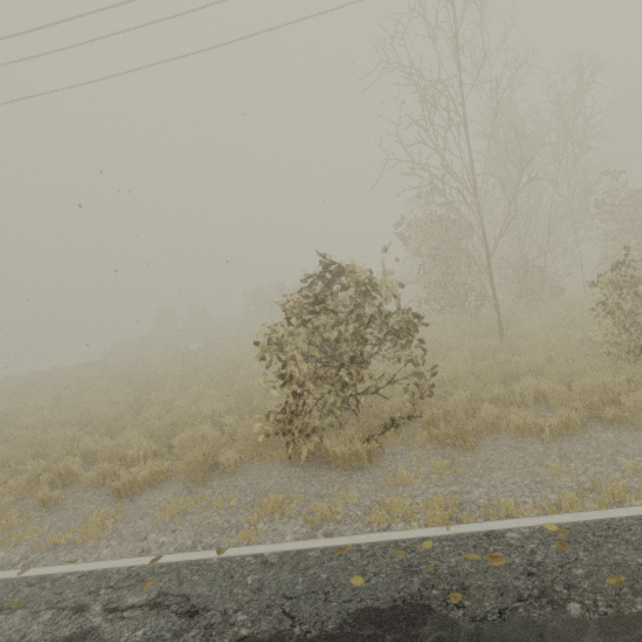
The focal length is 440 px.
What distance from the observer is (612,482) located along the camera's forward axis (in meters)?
4.83

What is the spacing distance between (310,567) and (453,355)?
336 inches

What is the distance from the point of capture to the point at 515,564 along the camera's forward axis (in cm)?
370

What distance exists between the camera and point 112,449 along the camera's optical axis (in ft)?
29.2

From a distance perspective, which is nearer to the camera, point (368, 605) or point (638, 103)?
point (368, 605)

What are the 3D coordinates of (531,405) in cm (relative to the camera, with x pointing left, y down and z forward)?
(-389, 158, 780)

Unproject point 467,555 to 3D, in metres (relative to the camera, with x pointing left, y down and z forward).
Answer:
(-1.36, 2.17, 3.95)

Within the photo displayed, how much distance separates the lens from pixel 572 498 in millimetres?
4231

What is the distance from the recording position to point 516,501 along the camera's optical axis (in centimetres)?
486

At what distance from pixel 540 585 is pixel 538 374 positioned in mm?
6369

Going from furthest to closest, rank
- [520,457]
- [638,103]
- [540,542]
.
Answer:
[638,103]
[520,457]
[540,542]

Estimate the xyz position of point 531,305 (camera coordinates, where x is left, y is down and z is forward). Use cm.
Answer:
(-856, -58, 1717)

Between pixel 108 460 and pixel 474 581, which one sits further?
pixel 108 460

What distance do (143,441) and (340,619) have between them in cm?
679

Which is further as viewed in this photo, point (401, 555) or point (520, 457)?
point (520, 457)

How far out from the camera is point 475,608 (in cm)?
332

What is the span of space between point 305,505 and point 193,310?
111ft

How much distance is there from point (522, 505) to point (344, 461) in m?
2.71

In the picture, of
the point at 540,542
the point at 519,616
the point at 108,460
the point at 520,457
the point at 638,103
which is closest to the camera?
the point at 519,616

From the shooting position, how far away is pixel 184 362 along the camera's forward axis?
19320 millimetres

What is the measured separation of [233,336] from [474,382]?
24.0m

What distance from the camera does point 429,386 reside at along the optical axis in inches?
301

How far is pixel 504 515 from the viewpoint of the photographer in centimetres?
459
